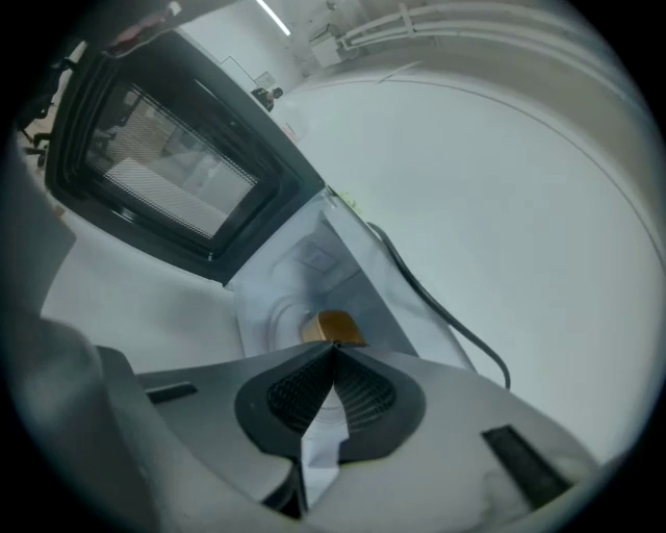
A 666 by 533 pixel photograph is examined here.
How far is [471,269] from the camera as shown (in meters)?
0.346

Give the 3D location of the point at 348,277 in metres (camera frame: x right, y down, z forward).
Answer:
(0.042, 0.041, 0.455)

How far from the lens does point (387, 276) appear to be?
0.148 meters

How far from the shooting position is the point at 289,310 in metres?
0.316

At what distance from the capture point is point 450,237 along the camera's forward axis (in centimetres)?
39.9

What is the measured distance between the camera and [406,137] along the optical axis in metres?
0.591

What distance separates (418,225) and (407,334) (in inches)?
16.94

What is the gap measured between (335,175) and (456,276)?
26.42 inches

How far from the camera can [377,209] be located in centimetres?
54.5

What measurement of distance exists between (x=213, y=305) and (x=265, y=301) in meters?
0.094

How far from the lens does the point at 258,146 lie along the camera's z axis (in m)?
0.137

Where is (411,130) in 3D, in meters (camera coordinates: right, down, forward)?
(0.385, -0.655, 0.591)

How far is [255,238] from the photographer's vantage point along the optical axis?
21.7 centimetres

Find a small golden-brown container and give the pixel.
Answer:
(334,326)

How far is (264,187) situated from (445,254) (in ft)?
1.526

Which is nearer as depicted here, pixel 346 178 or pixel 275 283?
pixel 275 283

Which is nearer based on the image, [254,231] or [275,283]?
[254,231]

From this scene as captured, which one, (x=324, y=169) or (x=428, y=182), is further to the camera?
(x=324, y=169)
